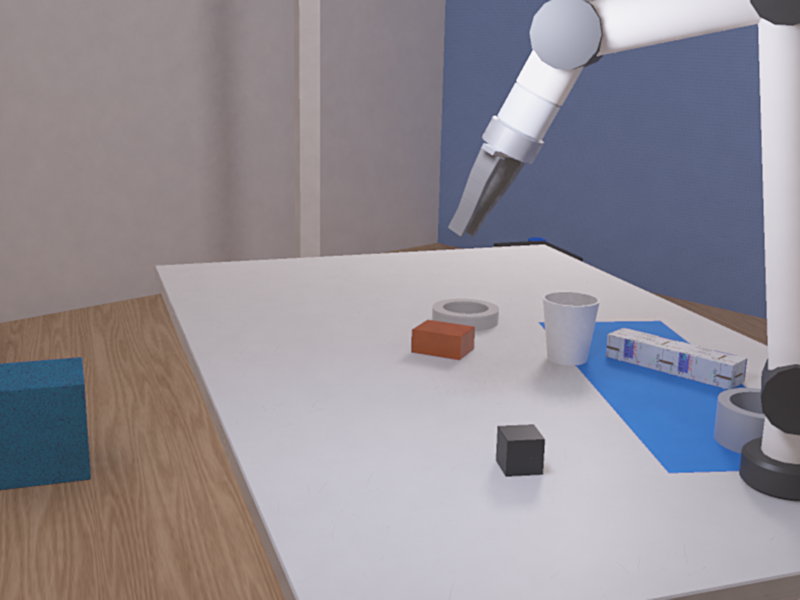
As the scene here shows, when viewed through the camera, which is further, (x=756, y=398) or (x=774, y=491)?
(x=756, y=398)

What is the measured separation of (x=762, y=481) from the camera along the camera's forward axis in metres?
1.034

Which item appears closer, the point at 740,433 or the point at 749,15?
the point at 749,15

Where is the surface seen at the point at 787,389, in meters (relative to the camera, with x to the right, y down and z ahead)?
(0.393, 0.091, 1.004)

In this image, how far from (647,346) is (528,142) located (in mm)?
482

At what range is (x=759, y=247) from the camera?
14.482ft

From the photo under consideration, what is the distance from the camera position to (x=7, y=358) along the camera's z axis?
3709mm

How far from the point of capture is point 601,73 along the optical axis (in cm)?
486.1

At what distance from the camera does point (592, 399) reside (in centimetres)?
129.9

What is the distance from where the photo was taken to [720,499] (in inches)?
40.43

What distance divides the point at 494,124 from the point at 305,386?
46.0 centimetres

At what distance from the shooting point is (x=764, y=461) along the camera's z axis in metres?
1.036

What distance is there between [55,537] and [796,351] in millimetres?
1970

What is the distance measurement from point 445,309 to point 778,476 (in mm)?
722

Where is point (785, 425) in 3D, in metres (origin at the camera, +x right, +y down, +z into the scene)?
(0.395, 0.128, 1.014)

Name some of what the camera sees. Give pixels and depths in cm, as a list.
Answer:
- cube [520,450]: 106.1 cm

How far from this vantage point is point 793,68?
94.2 cm

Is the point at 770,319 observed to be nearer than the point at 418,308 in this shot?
Yes
